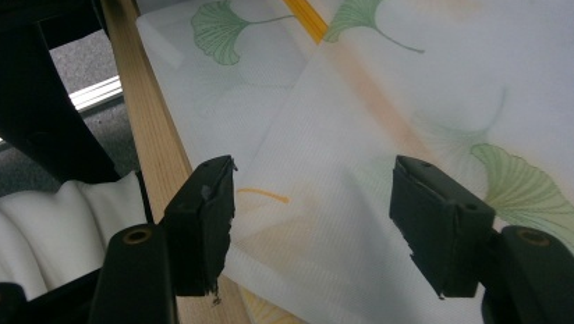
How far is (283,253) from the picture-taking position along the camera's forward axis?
124 mm

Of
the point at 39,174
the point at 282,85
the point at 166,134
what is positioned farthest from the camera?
the point at 39,174

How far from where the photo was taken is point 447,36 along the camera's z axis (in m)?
0.166

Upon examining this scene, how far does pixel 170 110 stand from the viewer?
0.160 m

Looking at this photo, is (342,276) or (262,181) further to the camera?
(262,181)

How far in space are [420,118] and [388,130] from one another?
1.7cm

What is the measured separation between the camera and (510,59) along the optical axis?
156 mm

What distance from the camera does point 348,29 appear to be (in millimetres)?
173

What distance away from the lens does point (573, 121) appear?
5.40 inches

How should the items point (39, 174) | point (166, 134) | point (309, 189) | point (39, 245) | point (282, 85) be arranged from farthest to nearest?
point (39, 174) > point (39, 245) > point (166, 134) > point (282, 85) > point (309, 189)

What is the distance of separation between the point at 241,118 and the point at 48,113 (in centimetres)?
23.7

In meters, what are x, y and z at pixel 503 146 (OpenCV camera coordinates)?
(0.097, -0.007, 0.135)

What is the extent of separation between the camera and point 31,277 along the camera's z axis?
194mm

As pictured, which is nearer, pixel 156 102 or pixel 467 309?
pixel 467 309

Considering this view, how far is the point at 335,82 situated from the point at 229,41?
0.218ft

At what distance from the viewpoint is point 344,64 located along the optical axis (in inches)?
6.41

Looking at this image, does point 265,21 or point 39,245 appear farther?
point 39,245

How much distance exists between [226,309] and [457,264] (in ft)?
0.306

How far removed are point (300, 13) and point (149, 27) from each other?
0.091 metres

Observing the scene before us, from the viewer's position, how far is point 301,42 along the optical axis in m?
0.171

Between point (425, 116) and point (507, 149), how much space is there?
38mm

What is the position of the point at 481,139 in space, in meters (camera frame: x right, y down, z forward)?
(0.089, -0.010, 0.137)

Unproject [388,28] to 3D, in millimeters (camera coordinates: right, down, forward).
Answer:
(58, -76, 172)
